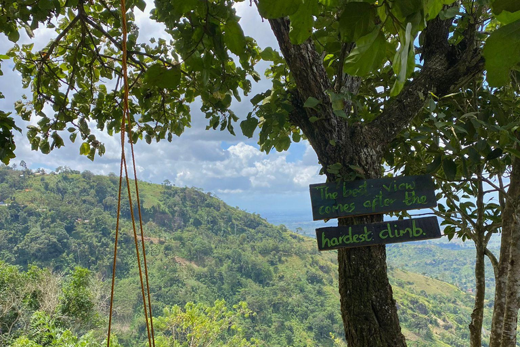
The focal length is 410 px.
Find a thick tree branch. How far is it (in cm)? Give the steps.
Location: (311, 87)
Opposite edges: (284, 18), (332, 162)
Size in the image = √((332 − 284)² + (162 − 18)²) = 152 px
Physical size ≈ 89.0 cm
Distance = focal length × physical size ÷ size in the image = 410 × 89.0 ÷ 152 = 240.1 cm
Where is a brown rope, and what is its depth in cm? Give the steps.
Location: (142, 236)
Opposite edges: (128, 120), (154, 345)
Size in the image = √((154 − 128)² + (345 − 120)²) = 226 px
Physical size ≈ 110.5 cm
Distance = focal length × physical size ÷ size in the image = 410 × 110.5 ÷ 226 = 200.5 cm
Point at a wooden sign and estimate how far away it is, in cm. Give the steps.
Location: (377, 233)
Opposite edges: (317, 240), (438, 226)
Size in the image = √((438 − 317)² + (240 − 226)²) = 122 px
Physical size ≈ 68.2 cm
Distance = focal length × physical size ÷ size in the image = 410 × 68.2 ÷ 122 = 229.2 cm
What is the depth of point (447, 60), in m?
2.600
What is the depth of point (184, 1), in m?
1.282
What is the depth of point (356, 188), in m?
2.359
